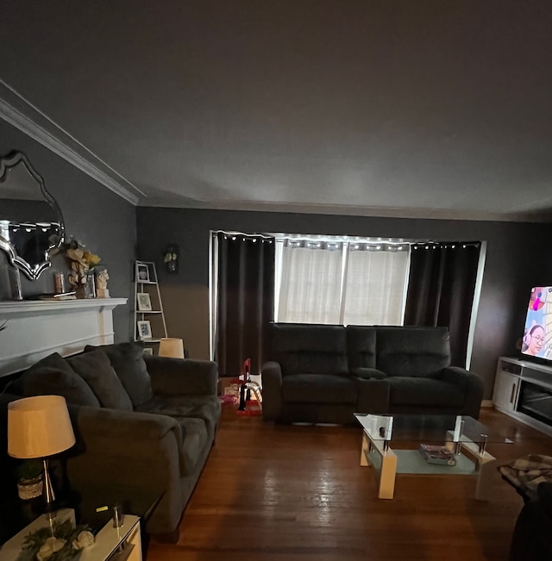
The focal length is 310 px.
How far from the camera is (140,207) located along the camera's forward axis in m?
3.78

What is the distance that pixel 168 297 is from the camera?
12.6ft

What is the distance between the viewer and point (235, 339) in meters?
4.09

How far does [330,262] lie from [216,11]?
3.38 meters

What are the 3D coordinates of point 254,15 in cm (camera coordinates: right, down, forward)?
(-8, -92, 108)

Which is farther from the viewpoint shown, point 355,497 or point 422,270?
point 422,270

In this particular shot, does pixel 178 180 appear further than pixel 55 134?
Yes

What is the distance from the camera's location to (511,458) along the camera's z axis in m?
2.79

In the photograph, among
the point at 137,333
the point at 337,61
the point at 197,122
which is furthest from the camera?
the point at 137,333

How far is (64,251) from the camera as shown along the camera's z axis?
239 cm

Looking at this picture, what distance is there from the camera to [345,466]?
2508 millimetres

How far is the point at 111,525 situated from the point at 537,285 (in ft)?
15.9

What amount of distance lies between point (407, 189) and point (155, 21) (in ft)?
8.30

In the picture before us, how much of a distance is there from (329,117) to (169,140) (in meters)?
1.07

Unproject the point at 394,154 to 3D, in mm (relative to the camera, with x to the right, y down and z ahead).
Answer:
(836, -888, 2199)

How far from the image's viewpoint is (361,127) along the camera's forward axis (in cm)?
182

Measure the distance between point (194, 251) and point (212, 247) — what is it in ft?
0.90

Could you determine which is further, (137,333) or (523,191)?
(137,333)

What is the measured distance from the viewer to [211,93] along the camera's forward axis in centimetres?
155

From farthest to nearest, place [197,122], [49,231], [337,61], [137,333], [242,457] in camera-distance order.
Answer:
[137,333] > [242,457] > [49,231] > [197,122] > [337,61]

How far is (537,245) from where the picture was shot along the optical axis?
3910mm

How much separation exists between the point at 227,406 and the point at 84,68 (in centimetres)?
330

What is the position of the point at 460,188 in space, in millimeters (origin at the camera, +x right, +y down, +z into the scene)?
(1719, -861, 2912)
